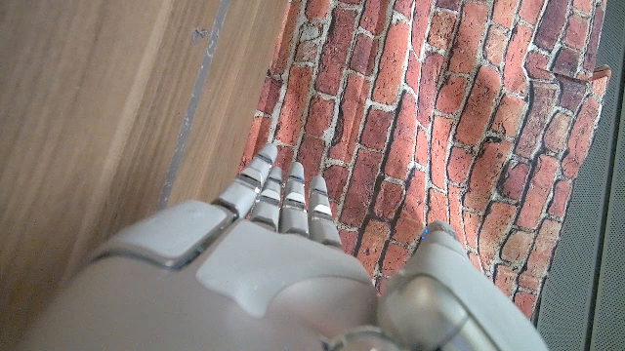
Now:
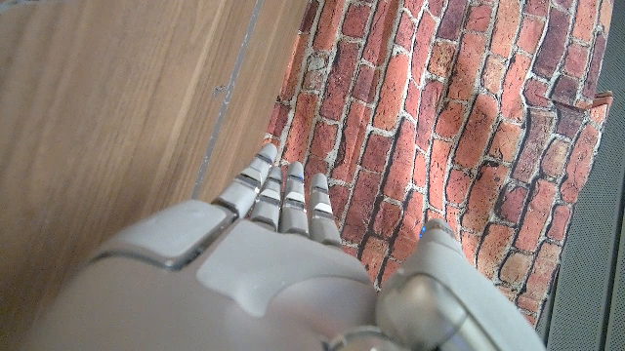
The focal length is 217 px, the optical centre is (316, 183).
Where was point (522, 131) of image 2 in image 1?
[525, 104]
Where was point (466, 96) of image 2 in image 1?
[468, 68]
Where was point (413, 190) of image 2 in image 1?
[415, 168]
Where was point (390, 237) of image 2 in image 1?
[391, 219]
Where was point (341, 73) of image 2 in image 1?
[337, 43]
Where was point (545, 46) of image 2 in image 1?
[547, 16]
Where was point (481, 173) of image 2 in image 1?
[484, 149]
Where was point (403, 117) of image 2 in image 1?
[404, 90]
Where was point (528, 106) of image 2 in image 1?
[531, 79]
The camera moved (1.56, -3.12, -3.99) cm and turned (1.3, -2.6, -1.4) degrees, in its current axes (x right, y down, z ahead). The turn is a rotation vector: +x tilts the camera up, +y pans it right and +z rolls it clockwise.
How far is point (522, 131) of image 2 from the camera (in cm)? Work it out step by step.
In image 1: (525, 104)
Lens distortion: small
Corrected for the turn = (525, 104) rotated by (-1.3, 2.6, 1.4) degrees = (545, 111)
Shift in x = 545 − 522 = 23 px
Pixels from centre = 545 − 316 = 229 px
Depth = (focal length × move right − pixels from centre × move ahead) / shift = (217 × 1.56 − 229 × (-3.99)) / 23 = (338.52 − (-913.71)) / 23 = 1252.23 / 23 = 54.4 cm
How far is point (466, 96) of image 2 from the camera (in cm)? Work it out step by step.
In image 1: (468, 68)
Lens distortion: small, but non-square pixels can throw off triangulation
Depth ≈ 57.5 cm
